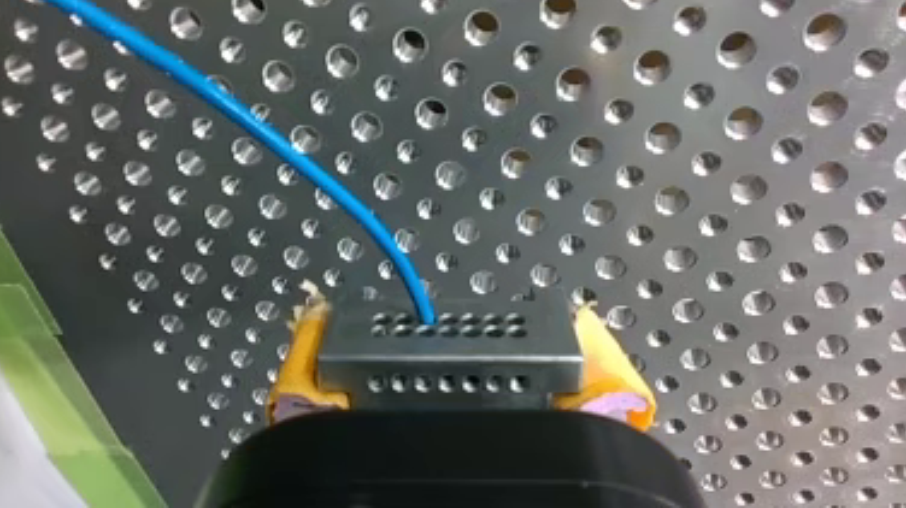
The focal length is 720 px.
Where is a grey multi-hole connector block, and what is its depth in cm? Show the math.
Position in the image: (495, 357)
Opposite edges: (318, 356), (578, 350)
Apparent size = sqrt((578 - 318)**2 + (356 - 350)**2) = 260 px
Real size ~ 4.0 cm
Distance from the camera = focal length * real size / apparent size = 720 * 4.0 / 260 = 11.1 cm
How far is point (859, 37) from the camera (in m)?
0.174
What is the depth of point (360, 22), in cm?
19.5
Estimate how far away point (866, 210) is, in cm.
19.8
